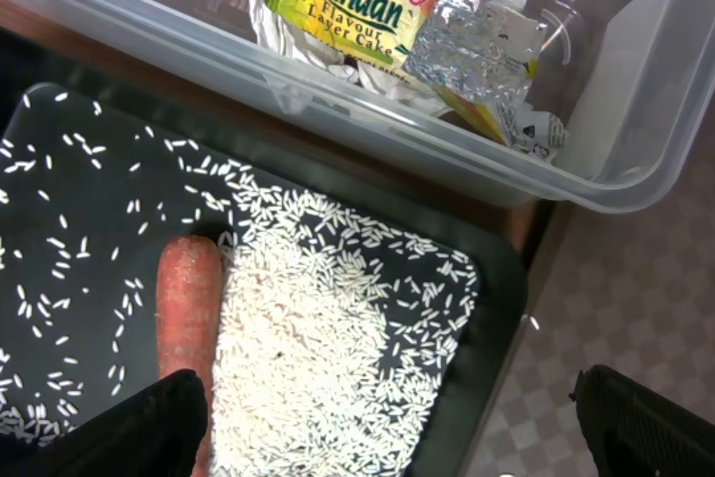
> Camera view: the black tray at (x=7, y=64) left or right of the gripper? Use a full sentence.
The black tray at (x=7, y=64) lies to the gripper's left.
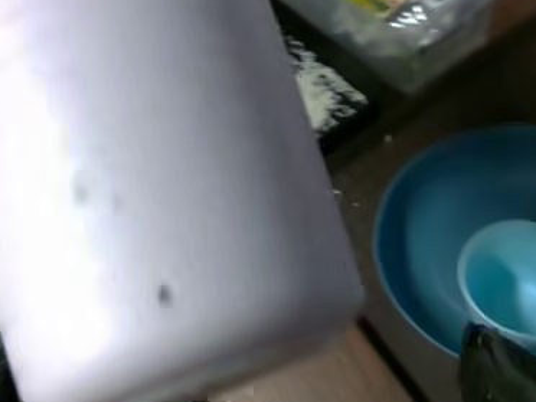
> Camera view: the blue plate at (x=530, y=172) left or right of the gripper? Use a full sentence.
The blue plate at (x=530, y=172) lies to the gripper's right.
